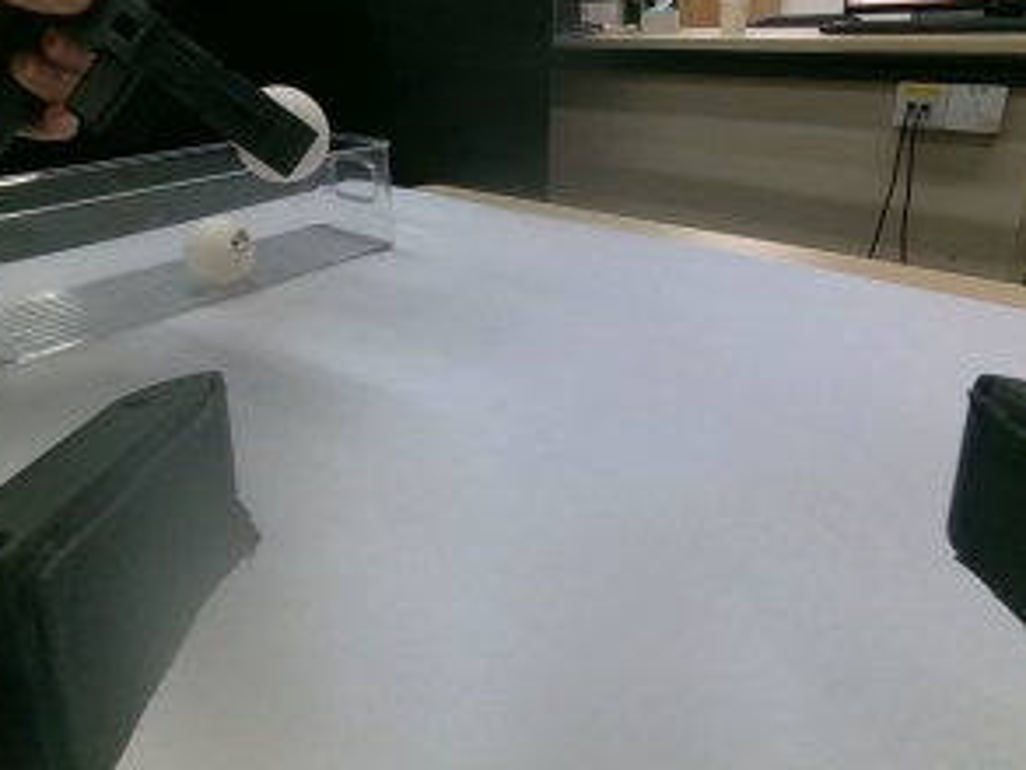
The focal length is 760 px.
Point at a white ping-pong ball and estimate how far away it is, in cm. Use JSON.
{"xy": [218, 243], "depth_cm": 43.0}
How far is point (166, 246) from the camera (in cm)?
40.8
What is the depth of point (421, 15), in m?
1.06
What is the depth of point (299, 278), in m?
0.48
